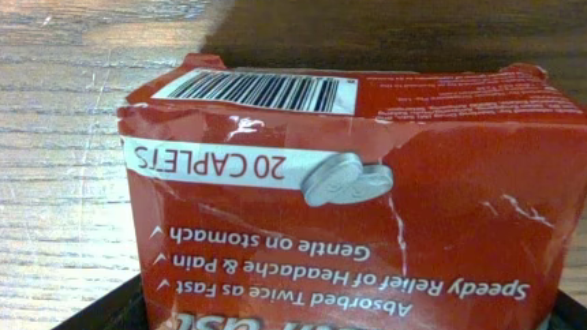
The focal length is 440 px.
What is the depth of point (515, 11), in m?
0.09
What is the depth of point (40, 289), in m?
0.12
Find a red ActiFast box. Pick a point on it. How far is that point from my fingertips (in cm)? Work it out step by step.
Where the fingertips would meet: pixel (339, 298), depth ≈ 9.5 cm
Red ActiFast box: pixel (358, 199), depth ≈ 6.3 cm
Ahead = object depth - fingertip depth = 6.3 - 9.5 = -3.2 cm
Right of the fingertips ≈ 0.3 cm
Down from the fingertips ≈ -2.6 cm
Distance = √(ahead² + right² + down²) = √((-3.2)² + 0.3² + (-2.6)²) = 4.1 cm
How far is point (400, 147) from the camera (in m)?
0.06
